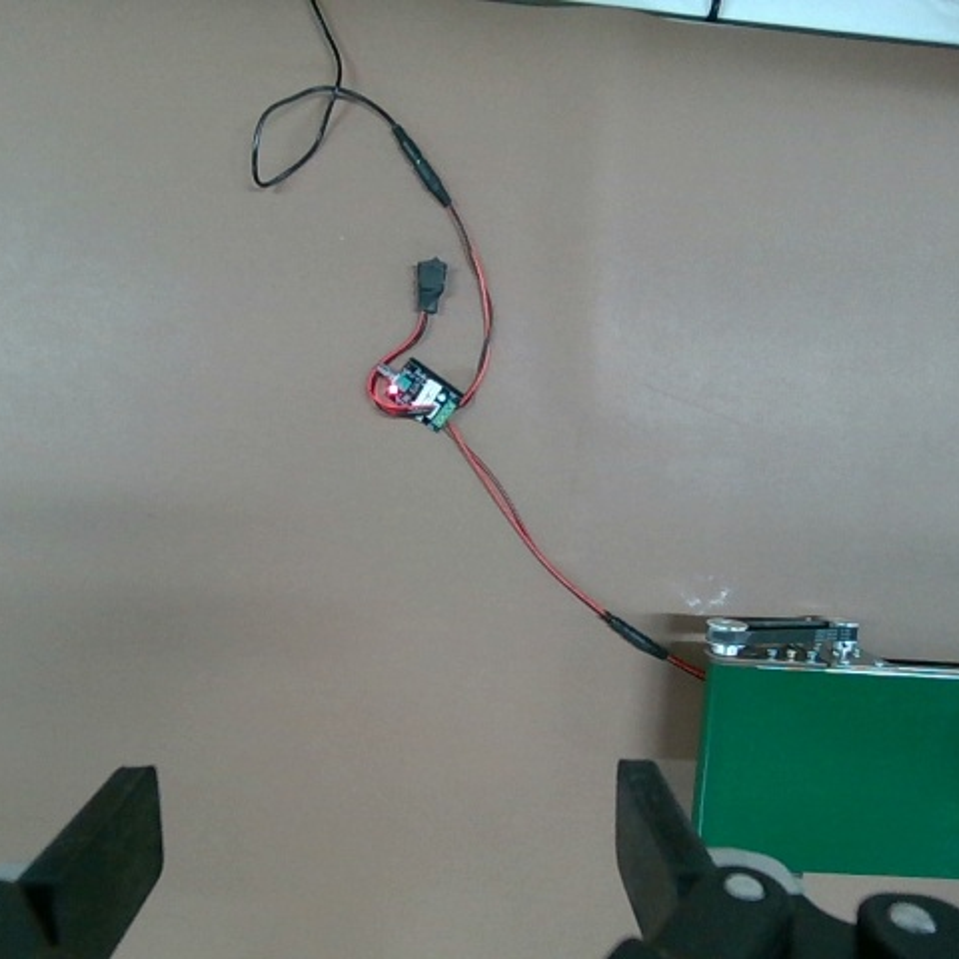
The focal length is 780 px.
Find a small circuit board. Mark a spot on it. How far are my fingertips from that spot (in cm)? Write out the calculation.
Where the fingertips would meet: at (393, 780), depth: about 16.4 cm
Small circuit board: at (416, 388), depth: about 57.1 cm
Ahead = object depth - fingertip depth = 57.1 - 16.4 = 40.7 cm
Right of the fingertips: about -0.8 cm
Down from the fingertips: about -13.5 cm
Straight-line distance = sqrt(ahead^2 + right^2 + down^2) = sqrt(40.7^2 + (-0.8)^2 + (-13.5)^2) = 42.9 cm
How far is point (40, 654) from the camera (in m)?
0.59
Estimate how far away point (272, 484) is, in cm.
58.5
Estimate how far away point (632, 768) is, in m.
0.14
